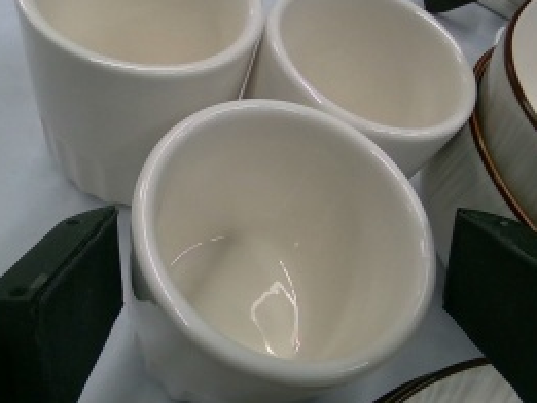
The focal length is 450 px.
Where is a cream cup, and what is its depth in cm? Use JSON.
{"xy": [361, 60], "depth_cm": 15.2}
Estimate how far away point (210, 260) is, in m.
0.152
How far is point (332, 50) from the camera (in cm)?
15.1
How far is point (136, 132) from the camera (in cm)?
11.9
